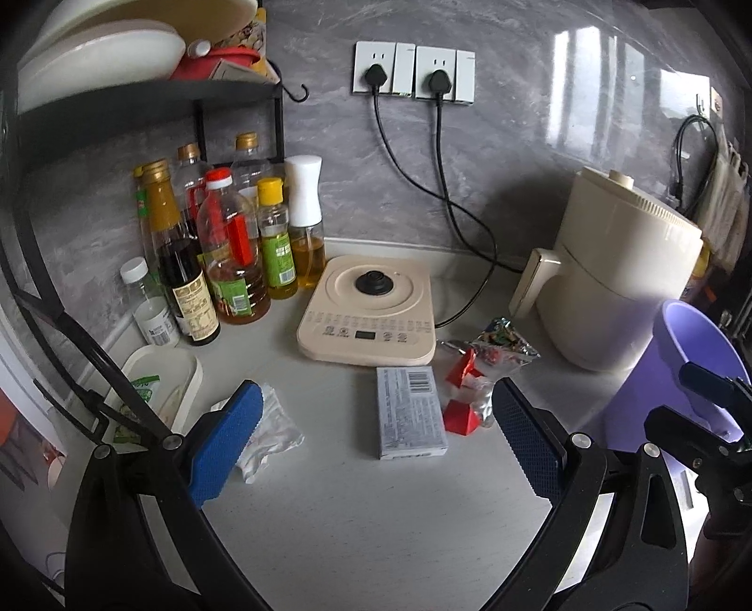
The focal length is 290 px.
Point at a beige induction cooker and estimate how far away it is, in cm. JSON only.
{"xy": [369, 309], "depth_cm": 38.9}
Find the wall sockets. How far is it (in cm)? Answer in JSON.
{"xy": [414, 73], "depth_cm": 31.6}
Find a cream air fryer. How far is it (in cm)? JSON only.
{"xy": [616, 278], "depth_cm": 25.3}
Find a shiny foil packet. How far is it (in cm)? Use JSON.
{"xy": [505, 345], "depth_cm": 32.5}
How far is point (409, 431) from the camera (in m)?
0.255
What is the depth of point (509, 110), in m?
0.335
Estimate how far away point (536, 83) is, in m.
0.296
